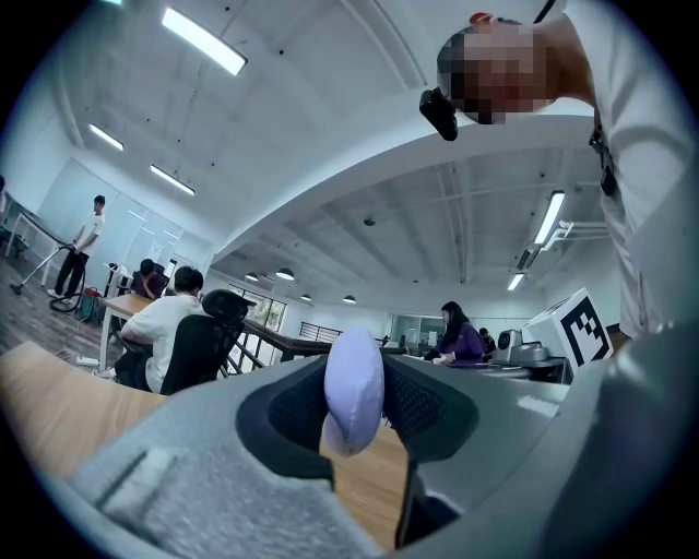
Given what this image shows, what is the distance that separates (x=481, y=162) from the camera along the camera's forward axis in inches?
65.37

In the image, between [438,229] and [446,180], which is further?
[438,229]

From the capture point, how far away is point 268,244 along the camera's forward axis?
5500 millimetres

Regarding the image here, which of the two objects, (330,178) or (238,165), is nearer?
(330,178)

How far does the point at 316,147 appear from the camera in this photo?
216.6 cm

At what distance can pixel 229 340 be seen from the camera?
0.782m

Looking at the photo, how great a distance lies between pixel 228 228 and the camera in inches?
158.59

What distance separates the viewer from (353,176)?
3.523 ft

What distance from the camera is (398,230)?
3.831 metres

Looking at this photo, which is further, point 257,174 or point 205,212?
point 205,212

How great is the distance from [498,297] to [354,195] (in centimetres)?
559.2

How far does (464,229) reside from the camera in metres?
2.913

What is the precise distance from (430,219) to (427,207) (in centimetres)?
37.0

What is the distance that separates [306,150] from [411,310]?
5790mm

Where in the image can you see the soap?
[353,390]

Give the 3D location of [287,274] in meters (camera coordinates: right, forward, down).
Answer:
(-1.691, 4.271, -0.026)

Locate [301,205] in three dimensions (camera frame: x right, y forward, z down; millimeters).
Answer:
(-471, 1492, -675)

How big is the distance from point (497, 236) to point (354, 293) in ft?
17.221
